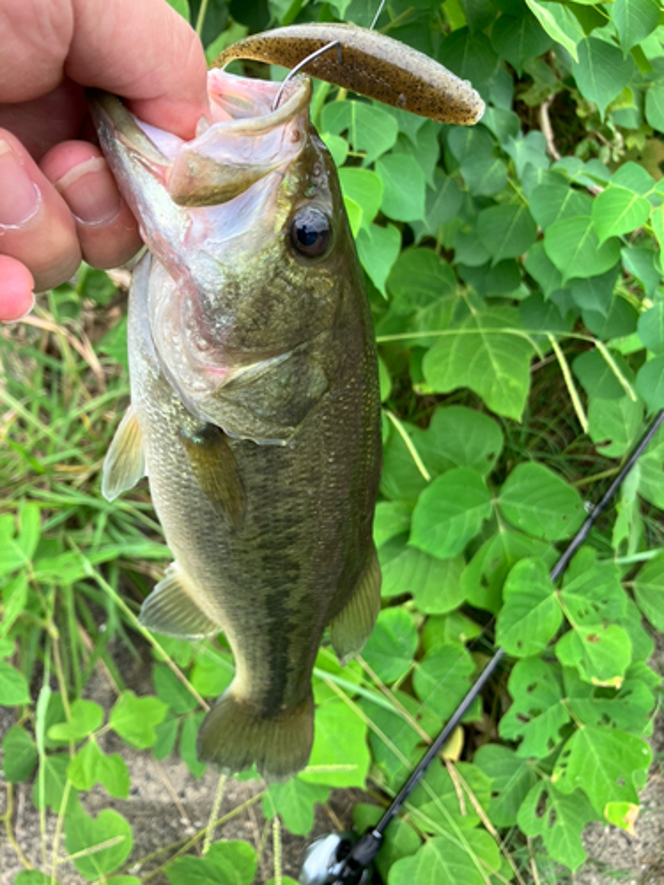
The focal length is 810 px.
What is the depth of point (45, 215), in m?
0.260
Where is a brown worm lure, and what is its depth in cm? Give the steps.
Pixel: (365, 68)
Endpoints: (231, 46), (482, 103)
Apparent size = √((482 - 231)² + (103 - 46)²) = 257 px
Physical size ≈ 7.4 cm
Distance from the camera = focal length · physical size / apparent size = 810 · 7.4 / 257 = 23.3 cm
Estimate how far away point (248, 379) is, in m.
0.269
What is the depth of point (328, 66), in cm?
23.8
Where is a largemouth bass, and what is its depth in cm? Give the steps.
Pixel: (250, 402)
Endpoints: (223, 73), (282, 774)
Apparent size = √((282 - 223)² + (774 - 73)²) = 703 px
Physical size ≈ 24.3 cm
Distance from the camera = focal length · physical size / apparent size = 810 · 24.3 / 703 = 28.0 cm
